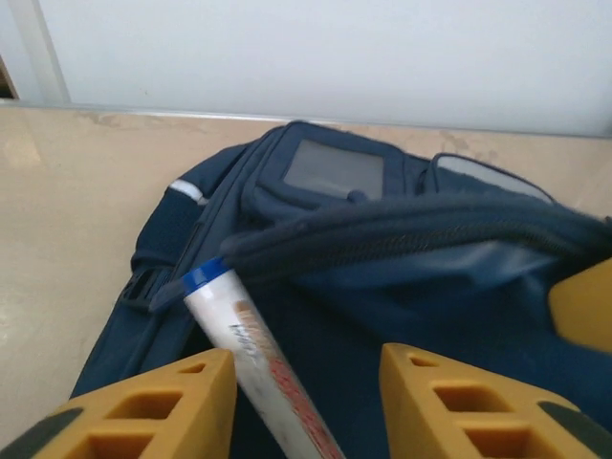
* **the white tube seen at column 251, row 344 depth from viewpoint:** 0.099 m
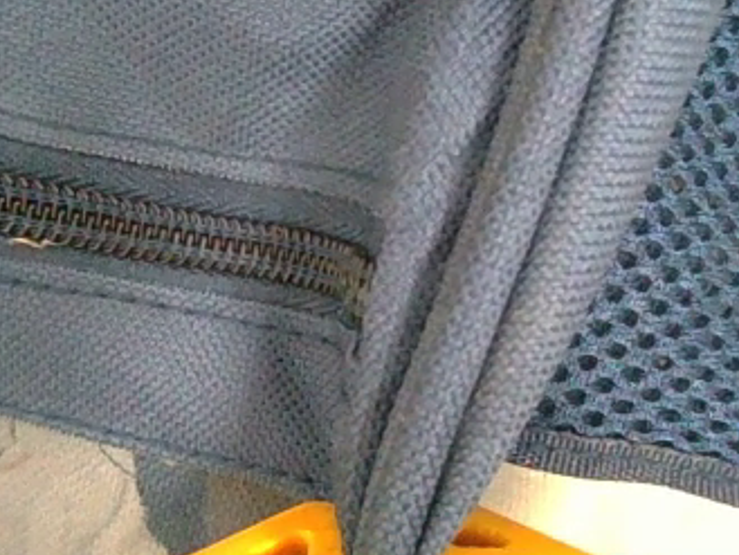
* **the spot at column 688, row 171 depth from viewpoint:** 0.102 m
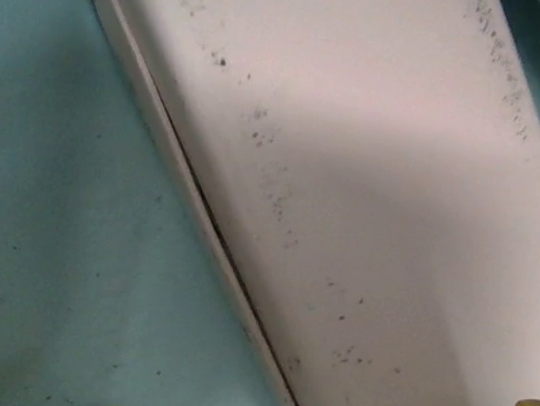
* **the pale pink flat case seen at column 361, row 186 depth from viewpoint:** 0.087 m
